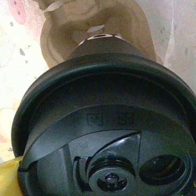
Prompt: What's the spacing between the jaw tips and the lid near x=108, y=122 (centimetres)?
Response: ~3.7 centimetres

